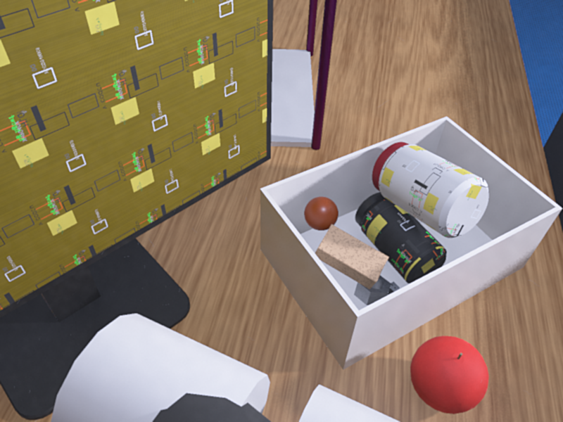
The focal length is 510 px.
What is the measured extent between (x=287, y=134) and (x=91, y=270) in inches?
15.01

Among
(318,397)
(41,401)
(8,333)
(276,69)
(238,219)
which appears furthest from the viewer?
(276,69)

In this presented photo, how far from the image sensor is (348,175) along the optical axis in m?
0.68

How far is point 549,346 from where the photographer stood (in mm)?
613

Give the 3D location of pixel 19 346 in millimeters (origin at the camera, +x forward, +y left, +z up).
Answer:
(583, 302, -156)

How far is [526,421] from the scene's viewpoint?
55.2 centimetres

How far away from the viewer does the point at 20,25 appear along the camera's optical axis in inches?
14.64

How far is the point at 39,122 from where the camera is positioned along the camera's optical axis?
16.79 inches

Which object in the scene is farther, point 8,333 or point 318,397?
point 8,333

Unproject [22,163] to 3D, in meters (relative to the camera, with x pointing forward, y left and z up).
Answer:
(0.438, 0.224, 0.041)

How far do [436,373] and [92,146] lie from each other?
408 mm

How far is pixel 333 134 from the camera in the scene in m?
0.87

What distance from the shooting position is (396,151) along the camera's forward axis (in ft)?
2.09

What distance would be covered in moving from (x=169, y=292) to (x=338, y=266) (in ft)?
0.70

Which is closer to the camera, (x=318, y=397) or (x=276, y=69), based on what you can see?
(x=318, y=397)

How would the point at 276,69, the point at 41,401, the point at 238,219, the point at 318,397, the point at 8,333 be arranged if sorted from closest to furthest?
the point at 318,397, the point at 41,401, the point at 8,333, the point at 238,219, the point at 276,69

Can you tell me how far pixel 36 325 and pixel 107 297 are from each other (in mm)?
84

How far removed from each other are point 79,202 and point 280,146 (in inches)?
15.95

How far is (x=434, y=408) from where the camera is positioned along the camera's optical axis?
531 mm

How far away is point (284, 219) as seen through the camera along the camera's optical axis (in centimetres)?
57.9

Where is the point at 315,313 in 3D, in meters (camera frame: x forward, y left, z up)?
(0.598, -0.040, -0.121)

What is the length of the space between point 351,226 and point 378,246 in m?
0.07
